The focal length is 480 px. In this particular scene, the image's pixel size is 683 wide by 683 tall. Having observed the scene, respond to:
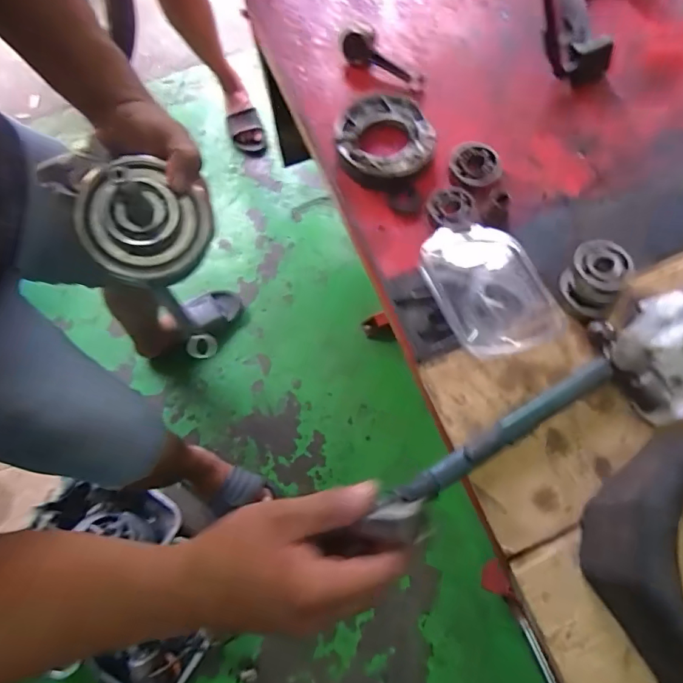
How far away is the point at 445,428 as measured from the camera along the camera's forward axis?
46.7cm

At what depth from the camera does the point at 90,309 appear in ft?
4.197

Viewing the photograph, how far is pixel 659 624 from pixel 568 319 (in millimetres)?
279

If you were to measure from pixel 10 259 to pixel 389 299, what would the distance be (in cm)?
42.5

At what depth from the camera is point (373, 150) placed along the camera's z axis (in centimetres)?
57.5

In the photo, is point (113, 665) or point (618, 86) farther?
point (113, 665)

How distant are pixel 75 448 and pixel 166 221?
15.03 inches

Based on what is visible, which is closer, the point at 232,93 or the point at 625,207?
the point at 625,207

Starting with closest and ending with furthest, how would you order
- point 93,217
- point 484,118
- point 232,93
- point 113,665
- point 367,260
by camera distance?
point 93,217
point 367,260
point 484,118
point 113,665
point 232,93

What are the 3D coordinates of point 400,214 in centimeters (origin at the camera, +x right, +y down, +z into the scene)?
(7.1, -15.3, 57.0)

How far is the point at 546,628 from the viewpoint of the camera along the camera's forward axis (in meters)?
0.409

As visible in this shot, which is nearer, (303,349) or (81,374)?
(81,374)

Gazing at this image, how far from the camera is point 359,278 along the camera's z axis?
4.159ft

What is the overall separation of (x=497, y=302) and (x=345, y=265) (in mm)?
816

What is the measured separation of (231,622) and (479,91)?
2.134 feet

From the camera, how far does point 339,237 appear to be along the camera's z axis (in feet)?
4.381

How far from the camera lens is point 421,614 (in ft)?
3.354

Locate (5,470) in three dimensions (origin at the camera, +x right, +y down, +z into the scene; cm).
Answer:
(-85.4, 32.7, 121.2)

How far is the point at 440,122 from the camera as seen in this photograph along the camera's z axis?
619 millimetres

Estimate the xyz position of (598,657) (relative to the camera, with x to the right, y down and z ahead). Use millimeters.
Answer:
(218, 268, 404)

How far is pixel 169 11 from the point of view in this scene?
119.3 centimetres

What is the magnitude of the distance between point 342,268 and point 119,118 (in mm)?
922

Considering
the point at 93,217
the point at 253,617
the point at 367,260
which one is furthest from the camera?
the point at 367,260
